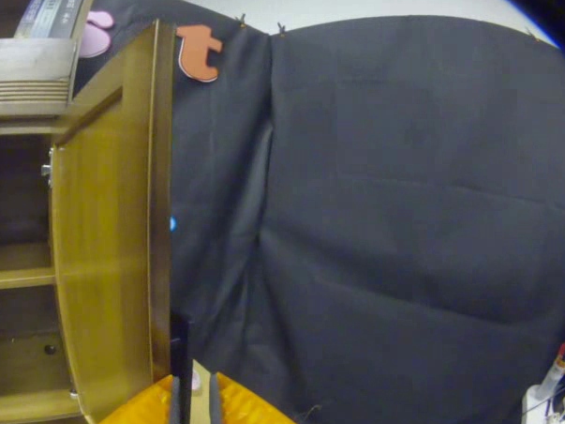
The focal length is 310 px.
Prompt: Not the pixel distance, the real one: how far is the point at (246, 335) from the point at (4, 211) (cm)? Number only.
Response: 99.5

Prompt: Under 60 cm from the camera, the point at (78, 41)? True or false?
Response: True.

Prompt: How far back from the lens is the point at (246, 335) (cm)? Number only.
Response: 109.1

